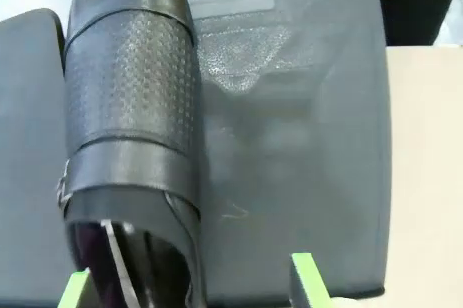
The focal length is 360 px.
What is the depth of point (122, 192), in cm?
16.1
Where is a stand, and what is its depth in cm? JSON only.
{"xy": [296, 125], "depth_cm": 23.2}
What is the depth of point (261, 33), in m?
0.219
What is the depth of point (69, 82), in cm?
20.3
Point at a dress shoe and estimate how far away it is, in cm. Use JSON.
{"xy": [130, 114], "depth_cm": 17.5}
